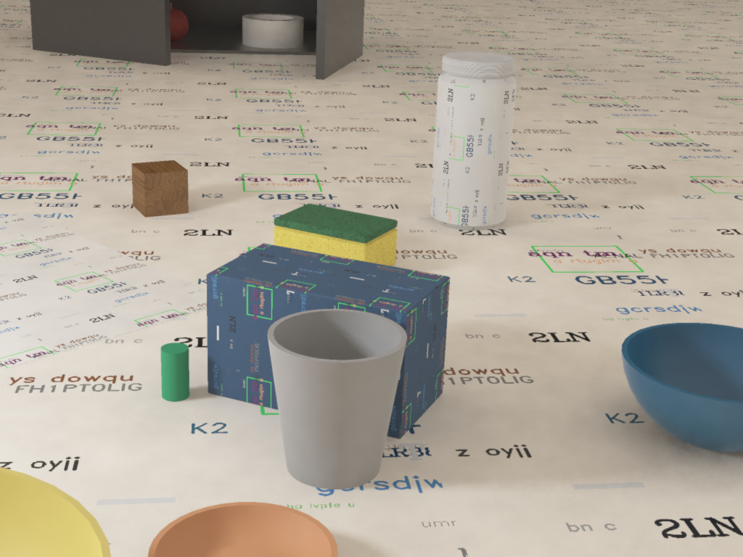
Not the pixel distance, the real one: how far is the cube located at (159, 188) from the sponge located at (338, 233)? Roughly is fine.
approximately 225 mm

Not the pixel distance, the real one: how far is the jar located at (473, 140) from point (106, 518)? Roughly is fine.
approximately 551 mm

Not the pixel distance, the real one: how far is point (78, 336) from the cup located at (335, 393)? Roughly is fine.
approximately 274 mm

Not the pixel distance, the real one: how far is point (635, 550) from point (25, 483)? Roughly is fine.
approximately 286 mm

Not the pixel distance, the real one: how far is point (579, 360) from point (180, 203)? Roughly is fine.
approximately 441 mm

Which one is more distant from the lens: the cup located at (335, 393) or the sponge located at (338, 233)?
the sponge

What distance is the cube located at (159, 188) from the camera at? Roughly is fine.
approximately 1030 mm

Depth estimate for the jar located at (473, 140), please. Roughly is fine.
approximately 999 mm

